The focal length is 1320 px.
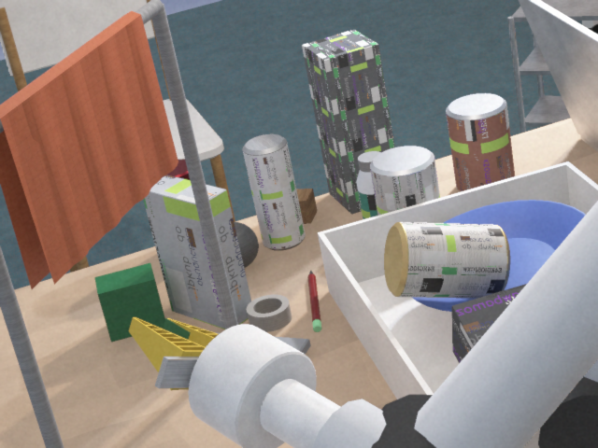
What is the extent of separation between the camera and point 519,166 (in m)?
1.679

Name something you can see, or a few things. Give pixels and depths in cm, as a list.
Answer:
- can (446, 259): 127.4 cm
- pen (314, 302): 144.4 cm

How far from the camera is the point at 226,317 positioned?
4.516 ft

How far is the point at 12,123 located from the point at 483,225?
50.5 centimetres

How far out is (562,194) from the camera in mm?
1503

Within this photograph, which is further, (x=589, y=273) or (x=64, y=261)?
(x=64, y=261)

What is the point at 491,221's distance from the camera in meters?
1.438

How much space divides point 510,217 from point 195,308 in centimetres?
36.1

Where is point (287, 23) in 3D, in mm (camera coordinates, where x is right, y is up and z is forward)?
(-48, 829, 5453)

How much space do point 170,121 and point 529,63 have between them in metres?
0.928

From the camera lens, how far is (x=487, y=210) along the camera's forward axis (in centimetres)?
144.7

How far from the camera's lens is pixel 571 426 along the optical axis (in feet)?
3.104

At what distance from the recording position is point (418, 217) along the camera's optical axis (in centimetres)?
146.6

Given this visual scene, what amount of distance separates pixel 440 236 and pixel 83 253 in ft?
1.194

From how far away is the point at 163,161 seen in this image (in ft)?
4.024

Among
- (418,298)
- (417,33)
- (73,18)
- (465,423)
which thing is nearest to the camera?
(465,423)

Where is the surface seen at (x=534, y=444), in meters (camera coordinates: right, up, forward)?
(0.202, -0.189, 1.127)

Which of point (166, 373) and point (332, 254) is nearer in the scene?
point (166, 373)
